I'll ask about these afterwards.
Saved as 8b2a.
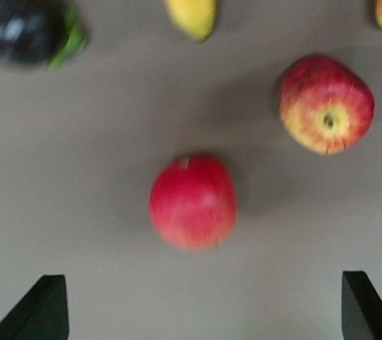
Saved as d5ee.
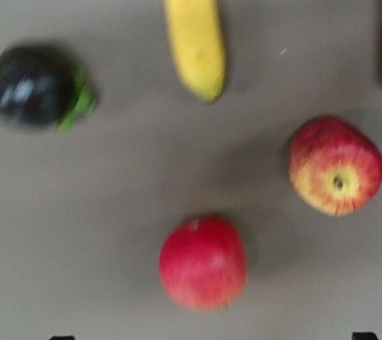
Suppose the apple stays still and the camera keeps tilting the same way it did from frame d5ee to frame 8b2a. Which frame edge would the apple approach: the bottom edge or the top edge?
The top edge

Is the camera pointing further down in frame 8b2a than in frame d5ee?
Yes

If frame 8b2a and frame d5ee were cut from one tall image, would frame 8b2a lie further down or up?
Down

